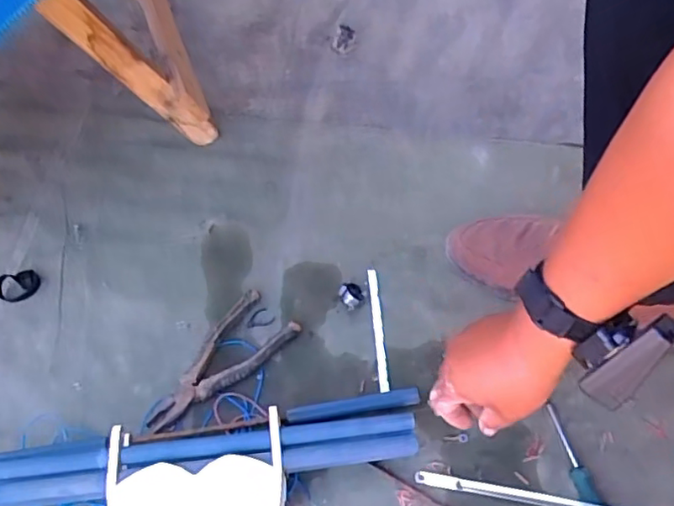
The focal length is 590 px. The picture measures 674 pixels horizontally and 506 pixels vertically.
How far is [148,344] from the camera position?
584 mm

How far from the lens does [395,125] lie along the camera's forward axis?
74.2cm

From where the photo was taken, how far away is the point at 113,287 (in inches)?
24.21

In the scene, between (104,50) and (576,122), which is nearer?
(104,50)

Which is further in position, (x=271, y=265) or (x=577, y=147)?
(x=577, y=147)

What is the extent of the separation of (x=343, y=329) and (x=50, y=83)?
49.2cm

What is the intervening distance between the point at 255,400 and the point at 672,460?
0.400 m

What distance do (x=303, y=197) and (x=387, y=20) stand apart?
12.91 inches

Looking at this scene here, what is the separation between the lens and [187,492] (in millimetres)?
472

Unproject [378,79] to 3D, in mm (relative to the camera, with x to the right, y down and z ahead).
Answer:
(55, -230, 774)

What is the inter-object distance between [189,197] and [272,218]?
100mm

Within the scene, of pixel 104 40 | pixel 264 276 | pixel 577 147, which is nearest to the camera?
pixel 104 40

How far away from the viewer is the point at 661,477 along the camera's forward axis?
0.548m

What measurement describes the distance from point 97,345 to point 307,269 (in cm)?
22.4

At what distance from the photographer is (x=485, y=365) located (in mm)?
453

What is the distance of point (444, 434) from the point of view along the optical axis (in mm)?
555

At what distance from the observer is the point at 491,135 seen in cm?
72.9

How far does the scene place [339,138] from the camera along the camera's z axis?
0.717m

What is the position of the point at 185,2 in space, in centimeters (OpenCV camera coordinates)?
(-21.2, -35.0, 81.9)

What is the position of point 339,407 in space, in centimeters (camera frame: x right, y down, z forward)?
(0.3, 14.4, 54.8)

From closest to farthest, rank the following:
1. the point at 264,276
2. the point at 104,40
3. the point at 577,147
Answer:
the point at 104,40
the point at 264,276
the point at 577,147

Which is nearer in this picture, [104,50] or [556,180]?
[104,50]

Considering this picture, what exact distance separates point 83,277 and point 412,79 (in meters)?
0.481
